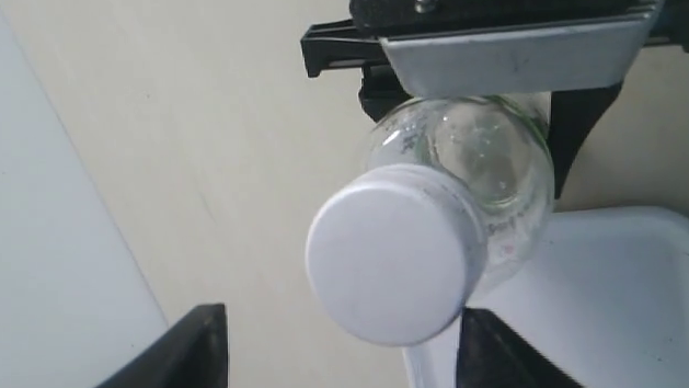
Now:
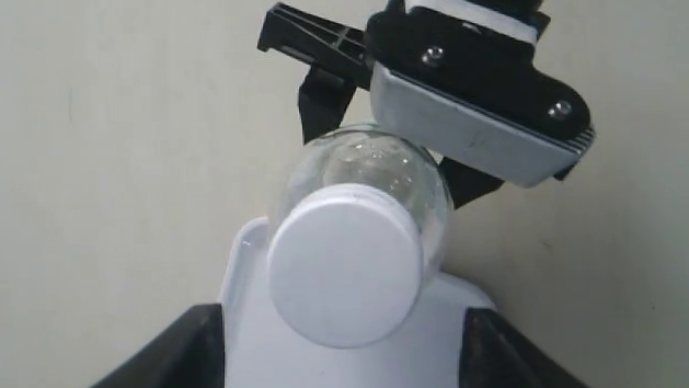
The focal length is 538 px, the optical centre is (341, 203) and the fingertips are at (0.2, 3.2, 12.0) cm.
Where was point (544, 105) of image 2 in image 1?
out of view
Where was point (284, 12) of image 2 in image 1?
[315, 32]
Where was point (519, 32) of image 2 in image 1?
out of view
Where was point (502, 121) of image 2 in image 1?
[531, 27]
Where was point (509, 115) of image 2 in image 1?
[538, 18]
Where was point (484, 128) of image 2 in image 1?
[516, 46]
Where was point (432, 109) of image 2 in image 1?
[449, 54]
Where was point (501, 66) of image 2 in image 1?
out of view
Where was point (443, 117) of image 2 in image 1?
[465, 57]
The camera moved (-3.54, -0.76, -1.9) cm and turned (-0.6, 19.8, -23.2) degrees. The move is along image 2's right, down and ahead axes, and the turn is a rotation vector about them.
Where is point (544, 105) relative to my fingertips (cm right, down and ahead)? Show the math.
Same point in image 1: out of view, so can't triangulate
Depth by eye: about 16.4 cm
Right of the camera = (x - centre x) * depth / focal length = (544 - 341) * 16.4 / 538 = 6.2 cm
Down from the camera = (y - centre y) * depth / focal length = (105 - 203) * 16.4 / 538 = -3.0 cm
Offset = (right, down, depth) - fingertips = (6.2, -3.0, 16.4) - (0.2, 3.2, 12.0) = (6.0, -6.2, 4.4) cm
If I closed now, would that point be between the fingertips? no
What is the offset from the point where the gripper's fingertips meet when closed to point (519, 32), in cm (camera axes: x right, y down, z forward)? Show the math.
Same point in image 1: out of view, so can't triangulate
Depth by eye: about 18.2 cm
Right of the camera = (x - centre x) * depth / focal length = (519 - 341) * 18.2 / 538 = 6.0 cm
Down from the camera = (y - centre y) * depth / focal length = (32 - 203) * 18.2 / 538 = -5.8 cm
Offset = (right, down, depth) - fingertips = (6.0, -5.8, 18.2) - (0.2, 3.2, 12.0) = (5.8, -9.0, 6.2) cm
If I closed now, would that point be between the fingertips? no
